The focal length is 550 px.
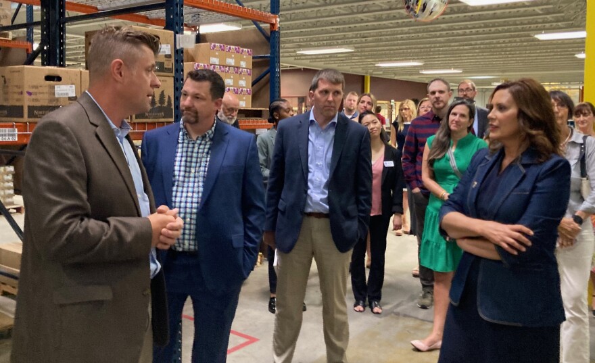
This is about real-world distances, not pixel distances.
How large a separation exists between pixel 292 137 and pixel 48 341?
1967mm

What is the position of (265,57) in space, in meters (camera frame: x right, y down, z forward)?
(-0.31, -1.21, 5.32)

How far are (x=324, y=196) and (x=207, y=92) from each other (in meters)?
1.00

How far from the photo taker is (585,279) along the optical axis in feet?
11.0

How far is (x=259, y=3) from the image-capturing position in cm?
1084

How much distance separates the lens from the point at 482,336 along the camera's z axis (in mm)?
2117

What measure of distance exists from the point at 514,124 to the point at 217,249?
1.37 metres

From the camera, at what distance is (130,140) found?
6.15 feet

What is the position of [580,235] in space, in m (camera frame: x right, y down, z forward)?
(1.75, 0.33, 3.37)

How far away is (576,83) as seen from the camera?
30.8 metres

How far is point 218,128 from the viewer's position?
8.54 feet

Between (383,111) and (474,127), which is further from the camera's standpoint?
(383,111)

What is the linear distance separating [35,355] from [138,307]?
1.01 feet

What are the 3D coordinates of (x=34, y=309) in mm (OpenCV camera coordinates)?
(-744, 361, 1544)

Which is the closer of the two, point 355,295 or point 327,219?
point 327,219

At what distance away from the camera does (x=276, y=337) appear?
331 cm

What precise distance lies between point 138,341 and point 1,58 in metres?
3.82

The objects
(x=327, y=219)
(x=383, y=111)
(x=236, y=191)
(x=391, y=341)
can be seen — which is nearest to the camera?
(x=236, y=191)

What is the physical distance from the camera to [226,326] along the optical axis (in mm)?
2592

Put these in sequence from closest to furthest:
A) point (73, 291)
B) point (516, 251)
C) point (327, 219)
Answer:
point (73, 291), point (516, 251), point (327, 219)

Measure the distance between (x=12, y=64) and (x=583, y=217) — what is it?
4437mm

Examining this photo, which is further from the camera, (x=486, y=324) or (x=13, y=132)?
(x=13, y=132)

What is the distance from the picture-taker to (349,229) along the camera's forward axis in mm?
3166
